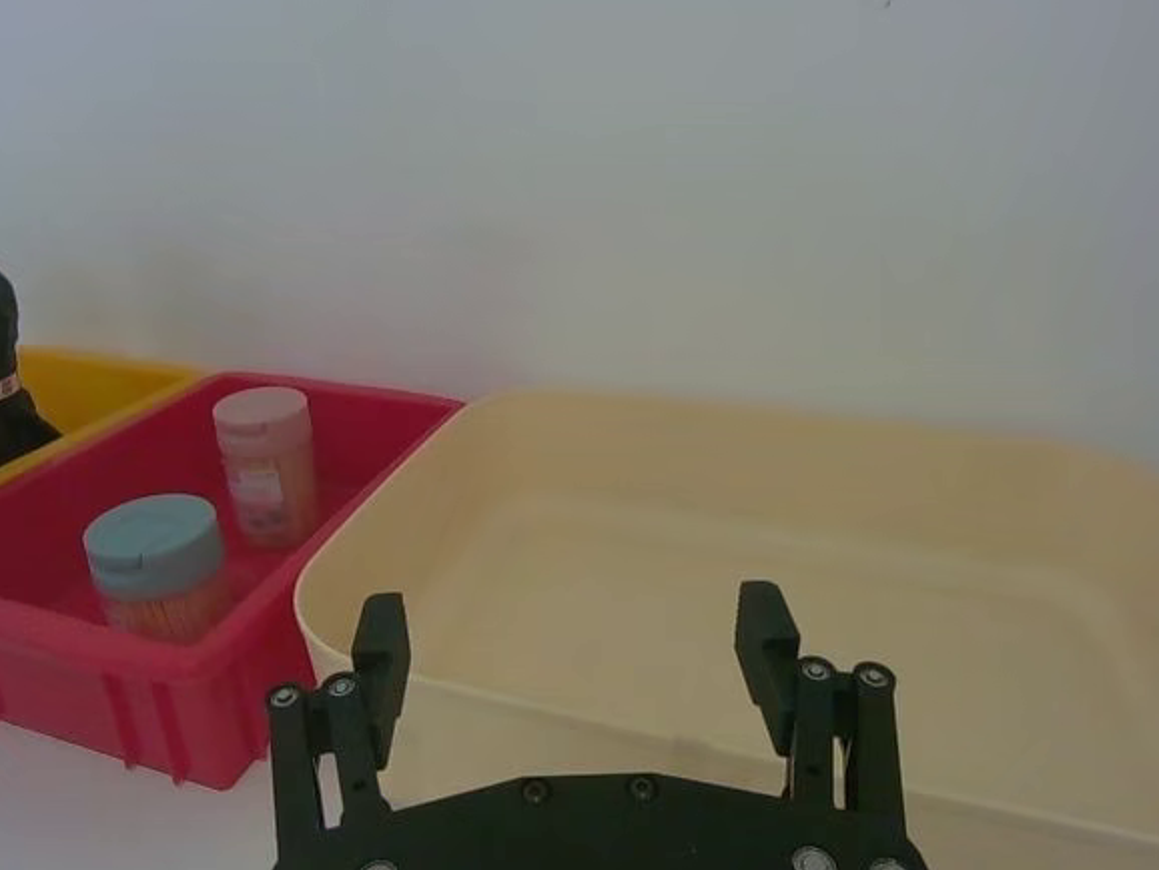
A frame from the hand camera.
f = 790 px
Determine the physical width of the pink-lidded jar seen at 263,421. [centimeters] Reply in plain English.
A grasp on the pink-lidded jar seen at 263,421 requires a jaw opening of about 4.5 cm.
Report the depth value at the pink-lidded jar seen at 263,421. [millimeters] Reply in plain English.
The pink-lidded jar seen at 263,421 appears at a camera distance of 413 mm.
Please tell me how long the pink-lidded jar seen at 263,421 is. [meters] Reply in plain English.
From one end to the other, the pink-lidded jar seen at 263,421 is roughly 0.089 m.
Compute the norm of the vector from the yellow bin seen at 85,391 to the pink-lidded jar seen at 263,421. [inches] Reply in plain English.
distance from the yellow bin seen at 85,391 to the pink-lidded jar seen at 263,421 is roughly 8.5 in
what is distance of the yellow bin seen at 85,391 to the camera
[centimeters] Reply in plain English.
From the lens, the yellow bin seen at 85,391 is about 54.2 cm away.
